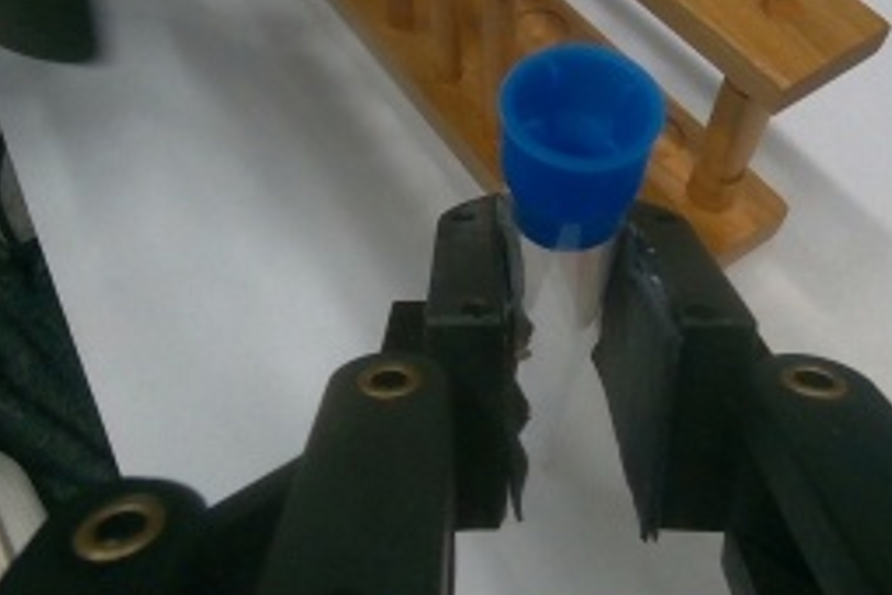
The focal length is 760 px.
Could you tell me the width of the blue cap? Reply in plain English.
The real-world width of the blue cap is close to 13 millimeters.
